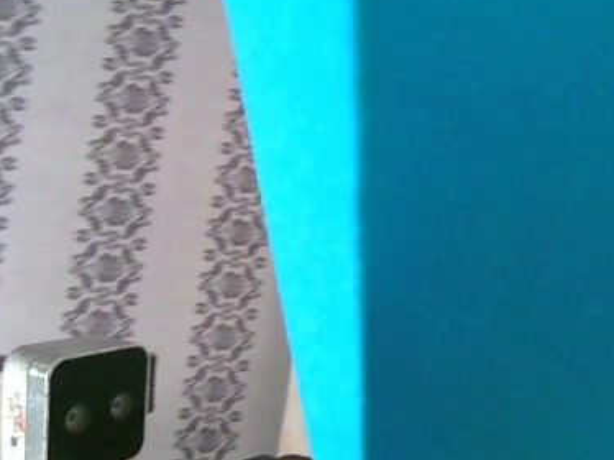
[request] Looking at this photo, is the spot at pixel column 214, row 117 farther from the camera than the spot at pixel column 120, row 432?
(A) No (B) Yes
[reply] (B)
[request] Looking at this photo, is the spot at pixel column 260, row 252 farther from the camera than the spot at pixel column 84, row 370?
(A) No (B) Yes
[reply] (B)
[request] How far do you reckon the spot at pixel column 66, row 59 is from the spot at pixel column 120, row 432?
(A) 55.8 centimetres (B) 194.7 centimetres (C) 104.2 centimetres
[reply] (A)
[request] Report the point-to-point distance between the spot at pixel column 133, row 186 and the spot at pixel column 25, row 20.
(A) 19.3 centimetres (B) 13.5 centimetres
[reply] (A)
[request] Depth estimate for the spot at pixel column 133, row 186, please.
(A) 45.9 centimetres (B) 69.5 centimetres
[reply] (B)
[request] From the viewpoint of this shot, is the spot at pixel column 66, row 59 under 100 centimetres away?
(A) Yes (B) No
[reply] (A)
